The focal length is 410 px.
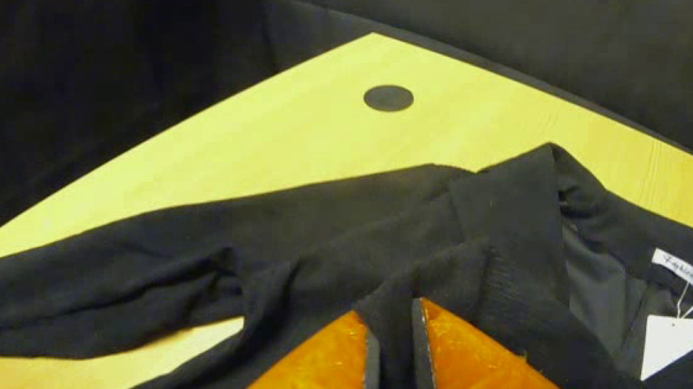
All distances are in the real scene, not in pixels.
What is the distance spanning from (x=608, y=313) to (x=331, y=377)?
204 mm

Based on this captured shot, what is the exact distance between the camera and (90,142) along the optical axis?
2.545ft

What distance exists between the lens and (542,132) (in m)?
0.348

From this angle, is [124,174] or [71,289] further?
[124,174]

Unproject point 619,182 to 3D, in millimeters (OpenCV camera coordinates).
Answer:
(235, -9, 295)

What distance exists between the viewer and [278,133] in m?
0.344

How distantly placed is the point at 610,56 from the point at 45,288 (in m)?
0.667

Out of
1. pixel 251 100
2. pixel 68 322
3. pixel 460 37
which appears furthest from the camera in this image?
pixel 460 37

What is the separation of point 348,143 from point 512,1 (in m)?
0.380

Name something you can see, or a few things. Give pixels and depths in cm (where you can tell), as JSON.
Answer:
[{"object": "white tag", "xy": [668, 342]}, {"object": "black garment", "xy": [341, 243]}, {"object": "yellow table", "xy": [292, 132], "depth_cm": 34.4}]

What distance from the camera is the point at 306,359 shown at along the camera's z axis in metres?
0.104

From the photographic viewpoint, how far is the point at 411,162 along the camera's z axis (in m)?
0.313

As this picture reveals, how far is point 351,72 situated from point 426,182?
0.207 m

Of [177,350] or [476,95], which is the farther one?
[476,95]

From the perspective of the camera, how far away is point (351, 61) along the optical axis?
454mm

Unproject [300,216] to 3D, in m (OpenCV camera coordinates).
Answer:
(-0.031, 0.017, 0.273)

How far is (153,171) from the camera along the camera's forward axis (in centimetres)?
30.8

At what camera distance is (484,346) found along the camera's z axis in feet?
0.346
